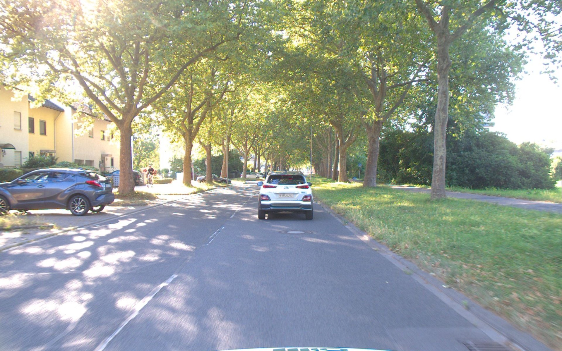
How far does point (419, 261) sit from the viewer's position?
7.91 m

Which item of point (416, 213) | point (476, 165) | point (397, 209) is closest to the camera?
point (416, 213)

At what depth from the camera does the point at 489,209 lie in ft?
45.4

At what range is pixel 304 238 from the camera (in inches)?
432

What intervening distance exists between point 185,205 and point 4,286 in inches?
605

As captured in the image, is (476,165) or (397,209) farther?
(476,165)

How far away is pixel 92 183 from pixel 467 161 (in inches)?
1298

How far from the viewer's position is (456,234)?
964 centimetres

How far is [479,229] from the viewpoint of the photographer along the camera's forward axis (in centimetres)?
1007

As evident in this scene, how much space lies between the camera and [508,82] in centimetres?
2827

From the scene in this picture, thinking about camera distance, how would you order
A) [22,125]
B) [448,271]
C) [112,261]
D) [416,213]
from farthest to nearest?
[22,125], [416,213], [112,261], [448,271]

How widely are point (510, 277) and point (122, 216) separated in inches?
511

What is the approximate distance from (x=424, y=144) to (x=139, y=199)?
1102 inches

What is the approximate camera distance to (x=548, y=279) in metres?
5.86

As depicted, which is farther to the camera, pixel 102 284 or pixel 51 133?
pixel 51 133

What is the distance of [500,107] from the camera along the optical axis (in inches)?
1147

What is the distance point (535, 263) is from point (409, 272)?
5.81 feet

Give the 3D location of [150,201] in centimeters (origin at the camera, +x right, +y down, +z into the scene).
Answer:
(-672, 136, 2342)

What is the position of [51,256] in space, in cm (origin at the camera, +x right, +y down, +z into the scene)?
(-425, 145, 856)

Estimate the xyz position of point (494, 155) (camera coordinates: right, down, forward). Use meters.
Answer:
(17.37, -1.37, 39.23)

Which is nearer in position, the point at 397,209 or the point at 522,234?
the point at 522,234

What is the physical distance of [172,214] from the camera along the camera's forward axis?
16.9m

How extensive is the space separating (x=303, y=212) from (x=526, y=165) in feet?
108
